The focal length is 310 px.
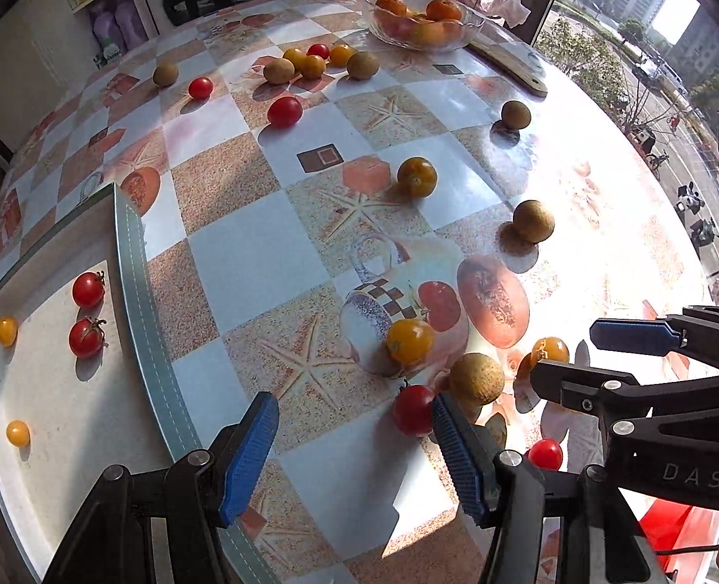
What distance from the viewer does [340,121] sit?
196 millimetres

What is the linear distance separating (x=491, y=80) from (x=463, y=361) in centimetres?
27.6

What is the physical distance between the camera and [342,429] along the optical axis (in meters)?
0.134

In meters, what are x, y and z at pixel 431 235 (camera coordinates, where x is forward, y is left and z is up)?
(0.168, -0.040, 0.032)

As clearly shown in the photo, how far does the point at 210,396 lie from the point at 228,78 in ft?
0.875

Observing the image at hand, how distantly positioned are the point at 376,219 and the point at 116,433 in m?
0.192

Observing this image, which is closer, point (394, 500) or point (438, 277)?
point (394, 500)

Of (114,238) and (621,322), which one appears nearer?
(621,322)

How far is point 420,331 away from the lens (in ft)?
0.437

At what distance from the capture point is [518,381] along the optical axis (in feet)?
0.474

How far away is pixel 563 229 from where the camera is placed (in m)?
0.178

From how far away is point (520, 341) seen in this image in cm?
15.1

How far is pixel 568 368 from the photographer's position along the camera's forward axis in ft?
0.339

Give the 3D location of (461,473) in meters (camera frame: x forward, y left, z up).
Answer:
(0.077, -0.031, -0.054)

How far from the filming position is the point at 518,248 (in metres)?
0.169

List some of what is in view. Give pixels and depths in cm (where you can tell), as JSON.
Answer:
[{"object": "yellow tomato", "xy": [410, 340], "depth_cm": 13.2}, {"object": "red tomato", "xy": [412, 409], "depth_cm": 12.3}, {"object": "wooden board", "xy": [510, 64]}, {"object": "tan longan", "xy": [477, 378], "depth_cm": 12.2}, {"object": "white tray", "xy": [131, 254], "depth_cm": 13.4}]

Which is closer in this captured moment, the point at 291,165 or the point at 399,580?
the point at 399,580

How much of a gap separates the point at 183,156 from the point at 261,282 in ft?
0.409
